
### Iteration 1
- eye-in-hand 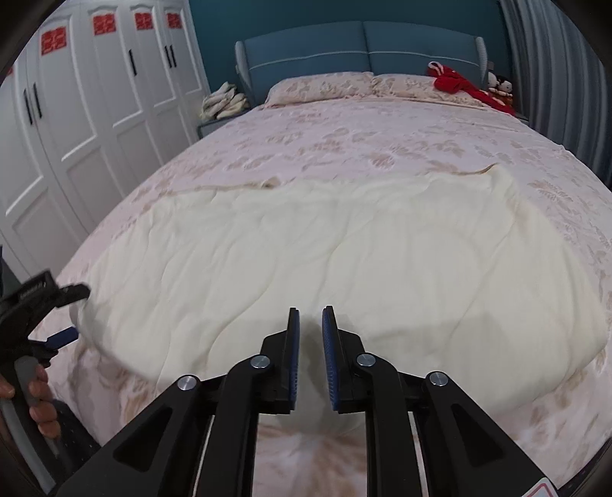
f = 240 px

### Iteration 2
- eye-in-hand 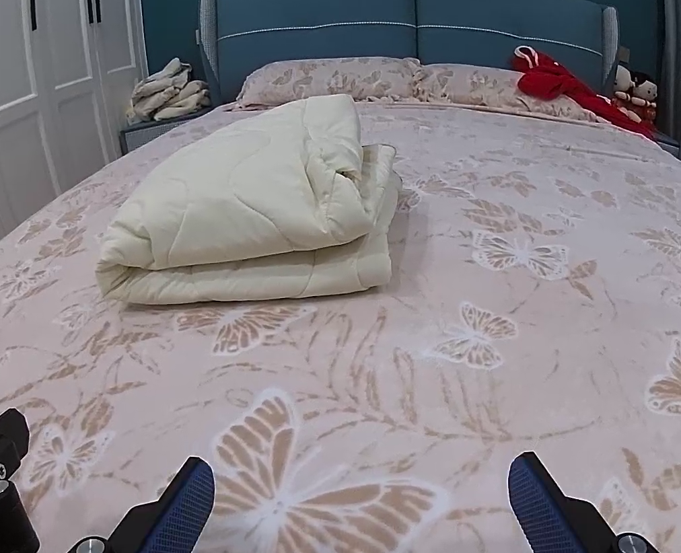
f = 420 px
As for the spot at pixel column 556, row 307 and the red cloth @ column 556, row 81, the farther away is the red cloth @ column 556, row 81.
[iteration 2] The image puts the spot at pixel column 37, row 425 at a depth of 23 centimeters.
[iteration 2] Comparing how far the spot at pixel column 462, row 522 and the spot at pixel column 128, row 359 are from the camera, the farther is the spot at pixel column 128, row 359.
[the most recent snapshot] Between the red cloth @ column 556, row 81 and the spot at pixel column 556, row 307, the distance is 142 centimeters.
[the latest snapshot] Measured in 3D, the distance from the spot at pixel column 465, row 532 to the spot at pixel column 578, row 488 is 7 centimeters.
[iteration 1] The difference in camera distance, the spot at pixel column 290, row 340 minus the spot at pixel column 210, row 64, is -137 centimeters.
